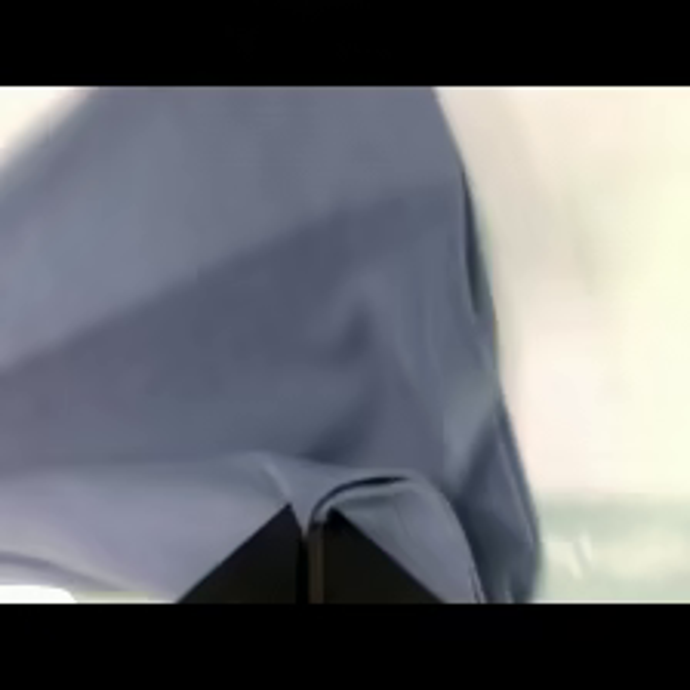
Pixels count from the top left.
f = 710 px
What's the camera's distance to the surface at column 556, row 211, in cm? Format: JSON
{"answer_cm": 18.8}

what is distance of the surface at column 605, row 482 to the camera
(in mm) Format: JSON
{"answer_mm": 207}

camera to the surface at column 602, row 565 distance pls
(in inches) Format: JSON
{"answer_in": 8.5}

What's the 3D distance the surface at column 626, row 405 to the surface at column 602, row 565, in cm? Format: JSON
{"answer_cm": 5.4}

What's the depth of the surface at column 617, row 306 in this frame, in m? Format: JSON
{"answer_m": 0.188}

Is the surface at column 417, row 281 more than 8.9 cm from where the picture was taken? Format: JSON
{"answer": true}

